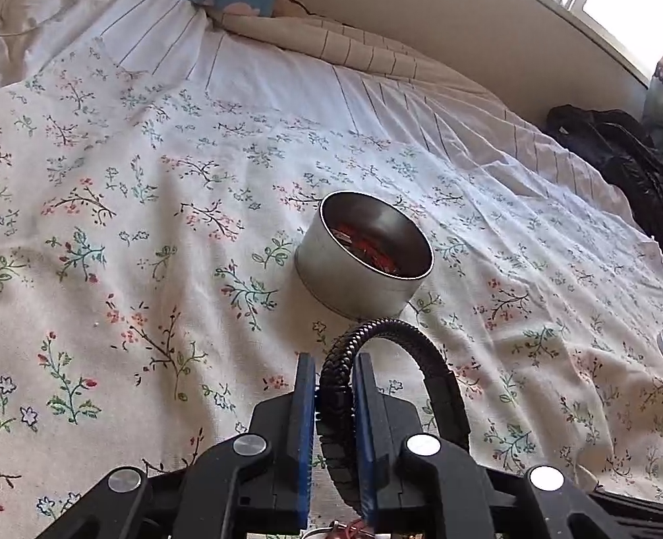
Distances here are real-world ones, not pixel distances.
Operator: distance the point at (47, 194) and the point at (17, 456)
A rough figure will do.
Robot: The distance from the point at (47, 194) to the point at (17, 456) is 20 cm.
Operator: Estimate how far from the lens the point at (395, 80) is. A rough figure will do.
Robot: The depth at the point at (395, 80) is 84 cm.
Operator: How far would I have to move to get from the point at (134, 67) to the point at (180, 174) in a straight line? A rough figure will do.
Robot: The point at (134, 67) and the point at (180, 174) sit about 29 cm from each other.
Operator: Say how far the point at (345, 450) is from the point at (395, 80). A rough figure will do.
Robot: The straight-line distance between the point at (345, 450) and the point at (395, 80) is 88 cm.
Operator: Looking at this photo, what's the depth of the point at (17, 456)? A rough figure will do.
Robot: The point at (17, 456) is at a depth of 13 cm.
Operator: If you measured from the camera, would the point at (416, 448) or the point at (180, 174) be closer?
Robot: In the comparison between the point at (416, 448) and the point at (180, 174), the closer to the camera is the point at (416, 448).
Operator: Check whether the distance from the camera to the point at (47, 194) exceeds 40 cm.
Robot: No
